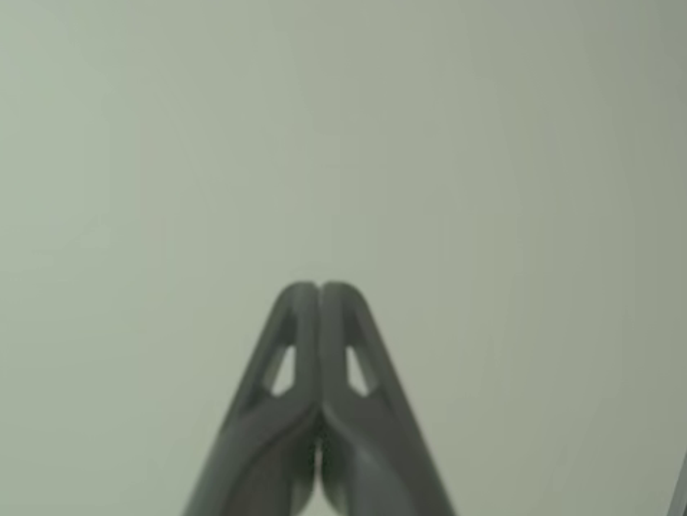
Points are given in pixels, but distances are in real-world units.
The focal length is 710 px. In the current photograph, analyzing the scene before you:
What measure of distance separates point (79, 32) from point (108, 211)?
188 millimetres

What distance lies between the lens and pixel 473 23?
68.1 cm

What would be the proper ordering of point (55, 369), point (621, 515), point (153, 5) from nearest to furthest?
point (153, 5), point (55, 369), point (621, 515)

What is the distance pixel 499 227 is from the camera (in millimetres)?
773

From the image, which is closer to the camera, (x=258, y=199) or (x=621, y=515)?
(x=258, y=199)

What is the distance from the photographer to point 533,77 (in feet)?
2.31

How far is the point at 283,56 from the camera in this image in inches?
27.29

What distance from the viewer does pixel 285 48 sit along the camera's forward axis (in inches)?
27.15

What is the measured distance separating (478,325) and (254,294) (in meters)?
0.26

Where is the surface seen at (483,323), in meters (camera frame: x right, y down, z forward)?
(0.162, 0.076, 0.826)

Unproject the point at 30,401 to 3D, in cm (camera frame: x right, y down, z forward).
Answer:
(-39.7, 18.2, 87.9)

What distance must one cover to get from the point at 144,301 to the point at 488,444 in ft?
1.53

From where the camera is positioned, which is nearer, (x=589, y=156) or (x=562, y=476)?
(x=589, y=156)

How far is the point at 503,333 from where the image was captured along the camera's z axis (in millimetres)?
833

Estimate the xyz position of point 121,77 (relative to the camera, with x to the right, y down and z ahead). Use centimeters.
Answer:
(-22.2, -18.1, 70.1)

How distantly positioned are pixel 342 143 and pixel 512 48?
0.19 metres

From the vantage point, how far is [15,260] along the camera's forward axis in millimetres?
790

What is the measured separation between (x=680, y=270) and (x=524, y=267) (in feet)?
0.57

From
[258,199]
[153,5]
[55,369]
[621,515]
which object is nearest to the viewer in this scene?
[153,5]

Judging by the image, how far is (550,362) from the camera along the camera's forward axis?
0.85 meters

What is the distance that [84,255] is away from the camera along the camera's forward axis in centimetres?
78.8

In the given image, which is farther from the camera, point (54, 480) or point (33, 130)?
point (54, 480)

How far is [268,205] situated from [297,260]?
0.07 m
